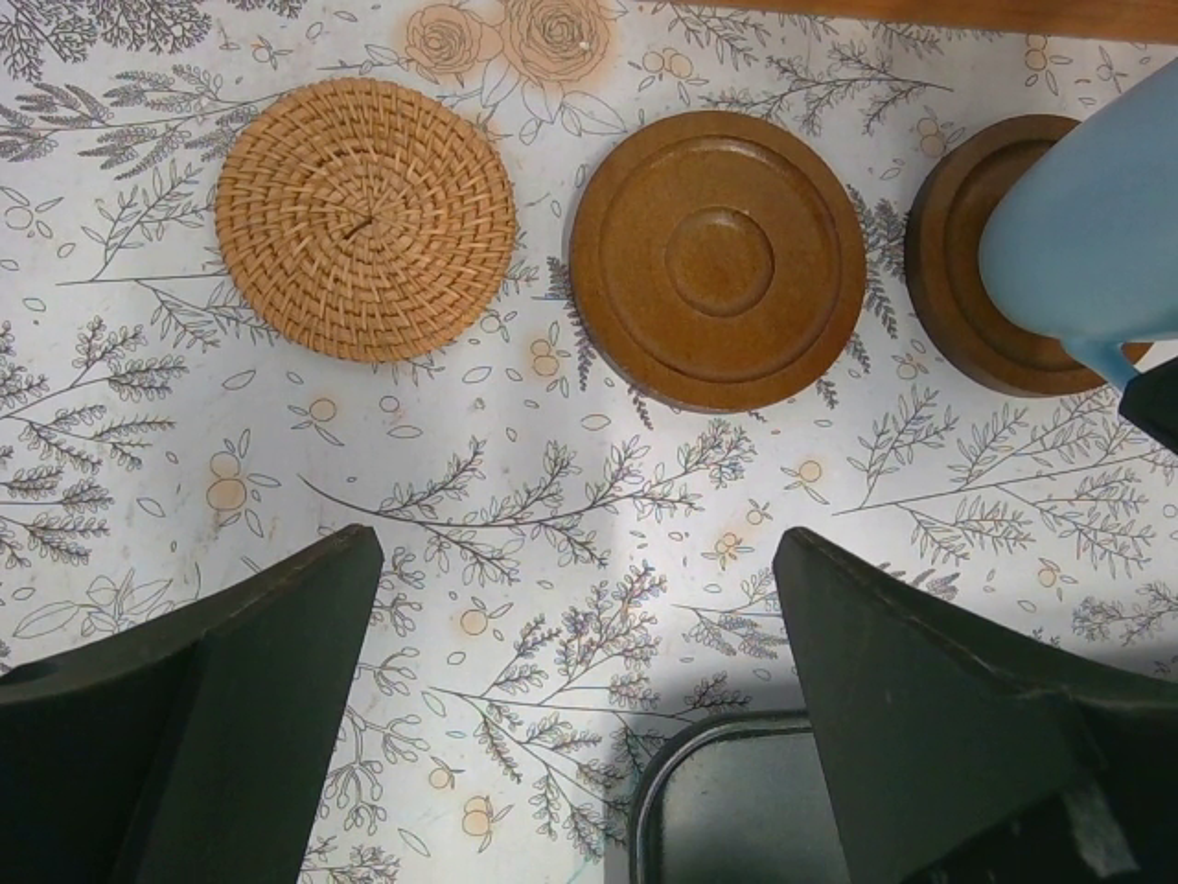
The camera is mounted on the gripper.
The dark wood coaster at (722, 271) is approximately 0.11 m in width.
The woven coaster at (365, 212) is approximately 0.10 m in width.
